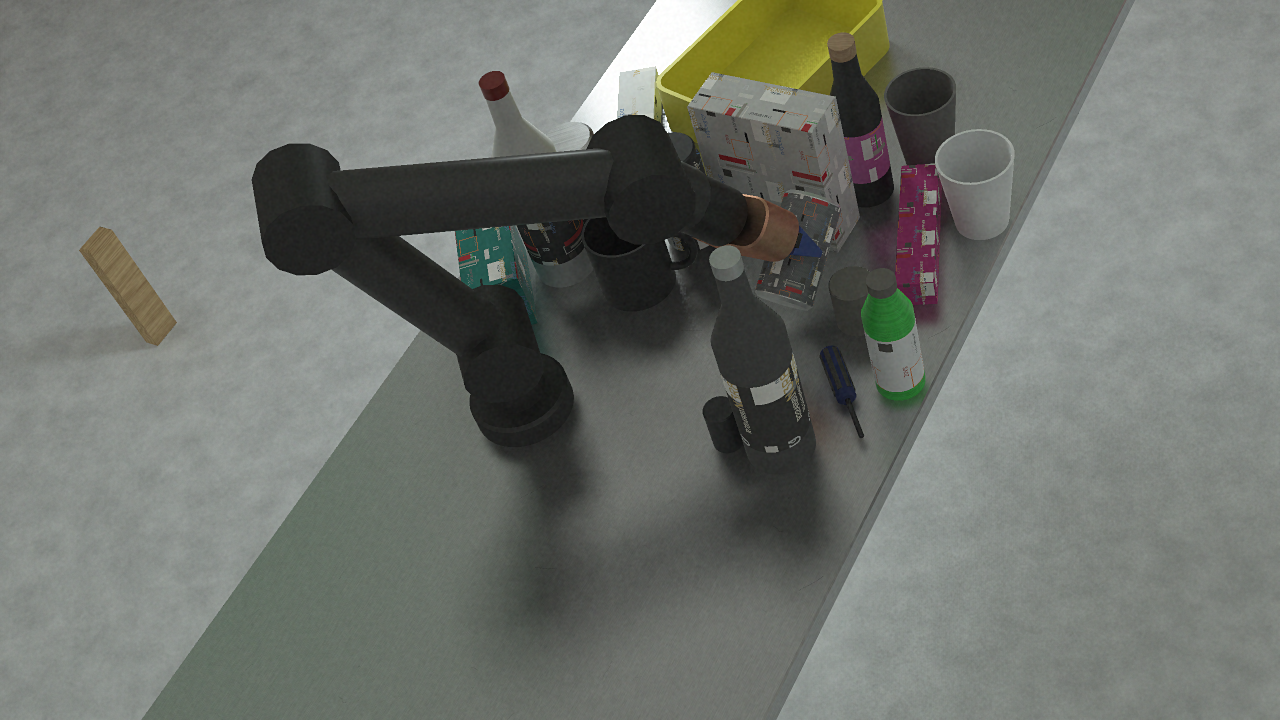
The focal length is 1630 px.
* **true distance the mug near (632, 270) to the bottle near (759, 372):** 0.32 meters
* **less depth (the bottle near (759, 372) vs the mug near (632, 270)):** the bottle
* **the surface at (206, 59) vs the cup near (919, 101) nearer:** the cup near (919, 101)
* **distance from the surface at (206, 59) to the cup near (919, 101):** 2.54 meters
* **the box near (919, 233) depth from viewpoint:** 1.85 meters
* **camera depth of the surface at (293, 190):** 1.54 meters
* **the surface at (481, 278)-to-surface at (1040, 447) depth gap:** 0.81 meters
